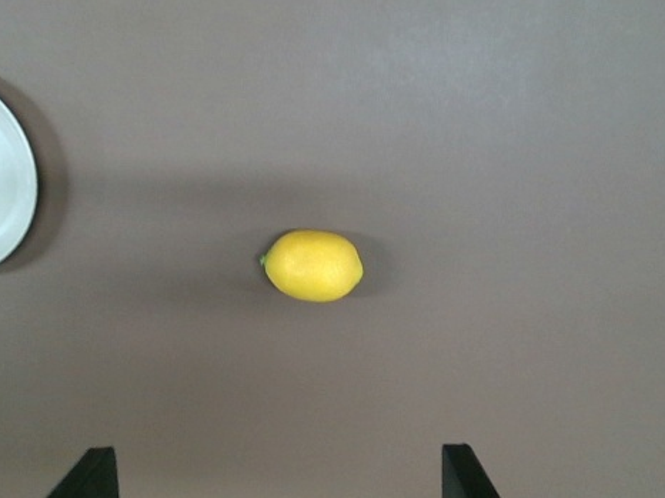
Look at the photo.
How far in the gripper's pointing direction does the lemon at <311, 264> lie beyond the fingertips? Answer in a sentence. Along the tool axis, the lemon at <311, 264> sits beyond the tool tip by 12.3 in.
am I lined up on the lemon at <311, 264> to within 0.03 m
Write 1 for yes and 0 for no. 1
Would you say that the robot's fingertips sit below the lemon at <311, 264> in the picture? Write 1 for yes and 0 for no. 1.
